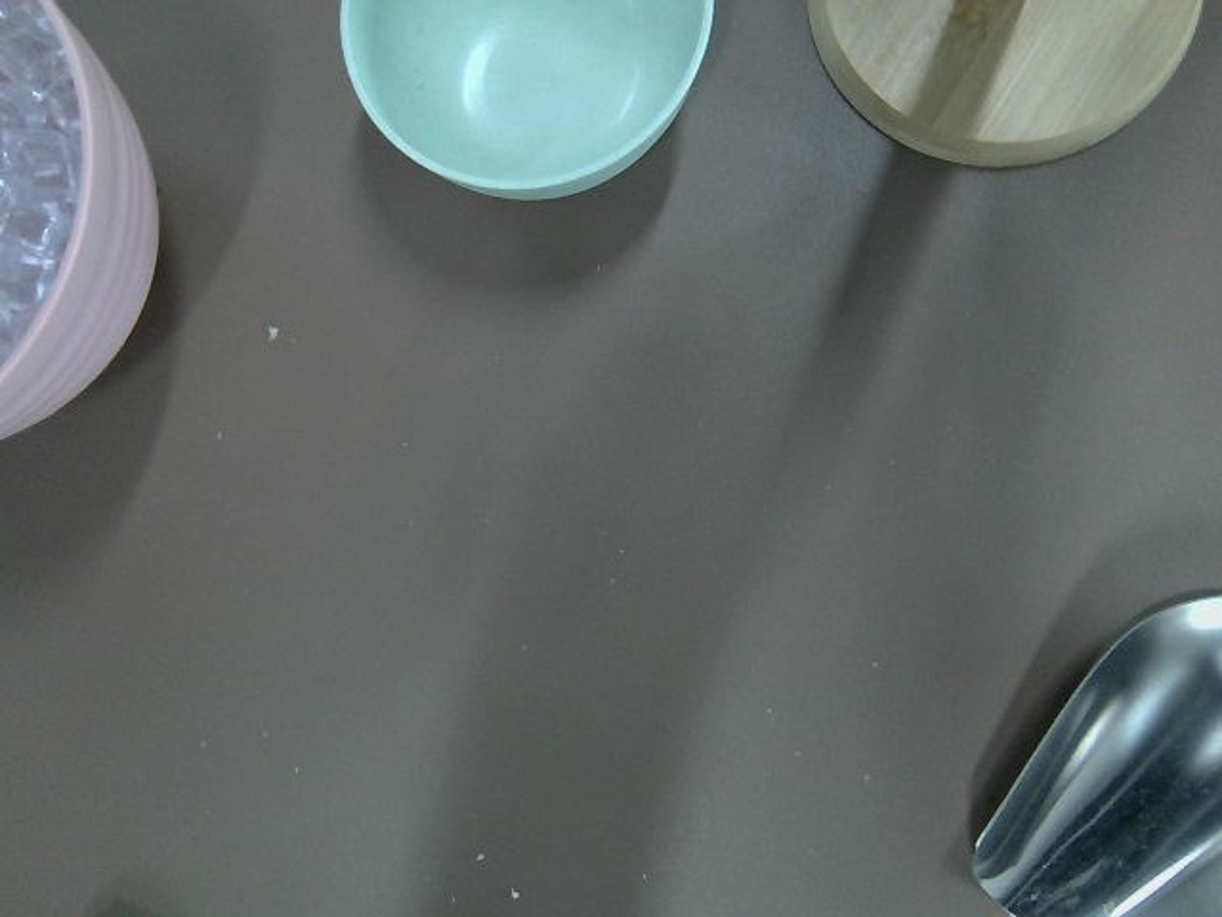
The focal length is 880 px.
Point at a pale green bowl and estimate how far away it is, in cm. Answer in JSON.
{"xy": [524, 75], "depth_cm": 36.5}
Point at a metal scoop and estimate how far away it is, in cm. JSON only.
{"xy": [1127, 784], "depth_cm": 30.6}
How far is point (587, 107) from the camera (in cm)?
36.1
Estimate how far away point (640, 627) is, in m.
0.349
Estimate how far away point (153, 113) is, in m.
0.389
